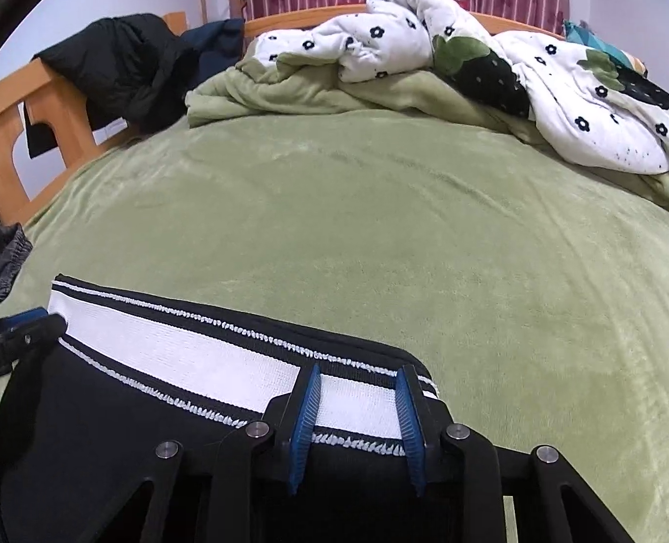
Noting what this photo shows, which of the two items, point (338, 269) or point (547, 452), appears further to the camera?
point (338, 269)

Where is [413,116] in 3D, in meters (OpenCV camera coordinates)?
(0.133, -0.277, 0.474)

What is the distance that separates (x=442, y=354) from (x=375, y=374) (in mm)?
66

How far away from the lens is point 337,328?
0.183 m

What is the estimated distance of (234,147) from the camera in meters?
0.445

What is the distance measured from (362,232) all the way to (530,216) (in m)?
0.173

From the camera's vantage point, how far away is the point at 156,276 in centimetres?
23.6

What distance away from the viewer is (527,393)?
5.35 inches

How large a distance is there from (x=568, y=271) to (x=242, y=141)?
0.491m

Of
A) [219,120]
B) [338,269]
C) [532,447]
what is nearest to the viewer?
[532,447]

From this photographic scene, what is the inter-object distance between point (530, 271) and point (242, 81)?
65.5 centimetres

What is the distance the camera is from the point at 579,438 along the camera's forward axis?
0.356 ft

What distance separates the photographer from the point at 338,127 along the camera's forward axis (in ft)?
1.478

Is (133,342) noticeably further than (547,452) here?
Yes

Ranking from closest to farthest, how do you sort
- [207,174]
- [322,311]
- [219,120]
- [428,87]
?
[322,311] < [207,174] < [428,87] < [219,120]

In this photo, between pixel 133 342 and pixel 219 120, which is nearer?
pixel 133 342

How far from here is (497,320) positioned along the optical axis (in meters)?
0.175

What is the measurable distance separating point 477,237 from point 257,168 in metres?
0.278

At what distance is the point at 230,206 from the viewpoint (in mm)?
303

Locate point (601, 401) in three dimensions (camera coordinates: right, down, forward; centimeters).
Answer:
(16.5, 7.7, 12.0)

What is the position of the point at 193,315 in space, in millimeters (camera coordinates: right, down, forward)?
(-67, 20, 132)

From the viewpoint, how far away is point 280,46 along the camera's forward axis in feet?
1.744

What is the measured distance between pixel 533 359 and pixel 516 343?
1.6cm
